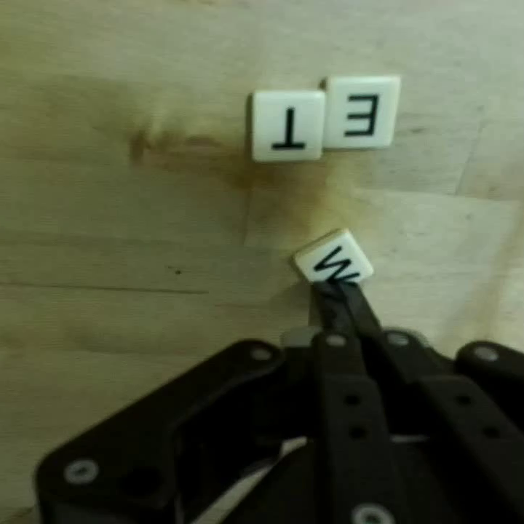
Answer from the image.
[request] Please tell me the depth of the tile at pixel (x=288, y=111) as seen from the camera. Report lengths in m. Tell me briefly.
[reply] Seen from the camera, the tile at pixel (x=288, y=111) lies at a depth of 0.137 m.
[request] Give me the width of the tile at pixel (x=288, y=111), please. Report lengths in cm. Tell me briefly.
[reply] A gripper closing on the tile at pixel (x=288, y=111) needs an opening of about 1.9 cm.
